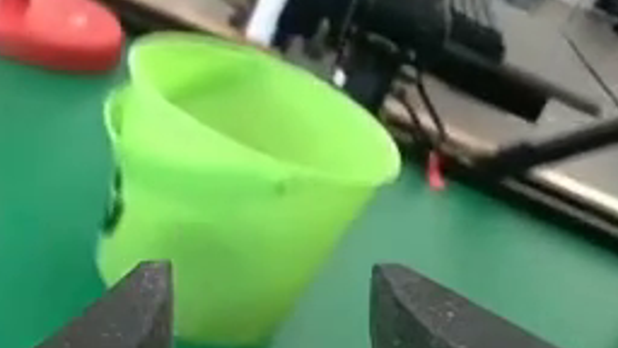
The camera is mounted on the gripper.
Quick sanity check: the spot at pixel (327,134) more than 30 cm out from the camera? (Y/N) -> Y
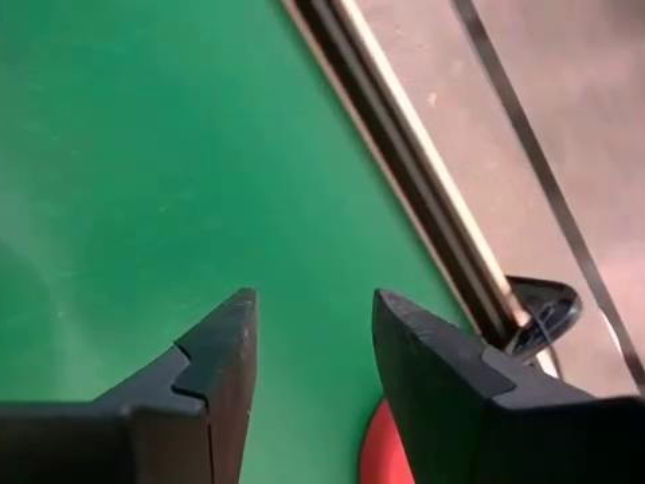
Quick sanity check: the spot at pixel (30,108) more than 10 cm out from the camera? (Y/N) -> Y
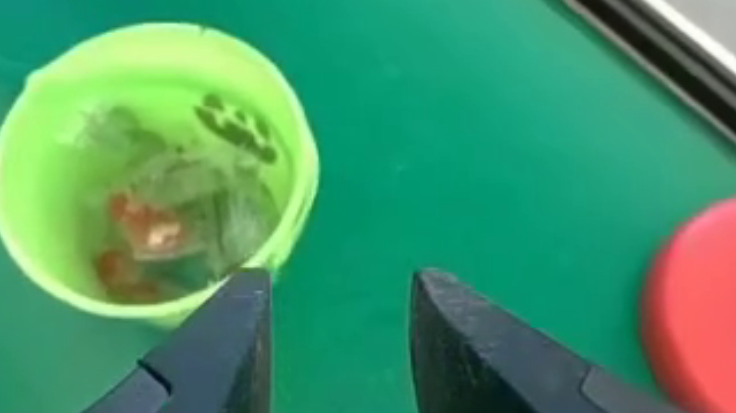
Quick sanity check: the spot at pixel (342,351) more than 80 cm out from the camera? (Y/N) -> N
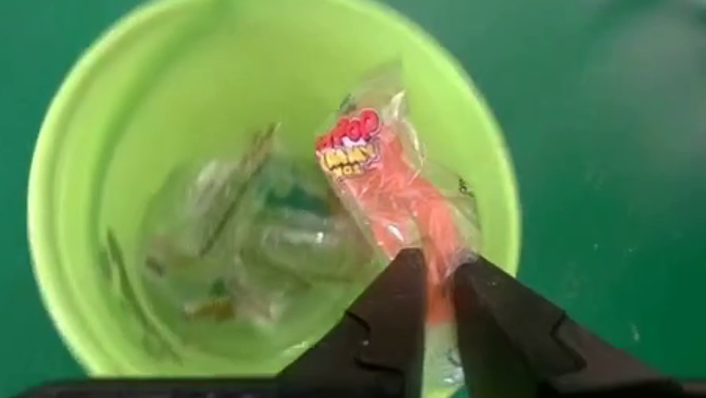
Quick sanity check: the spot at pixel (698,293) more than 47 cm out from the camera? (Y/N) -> N
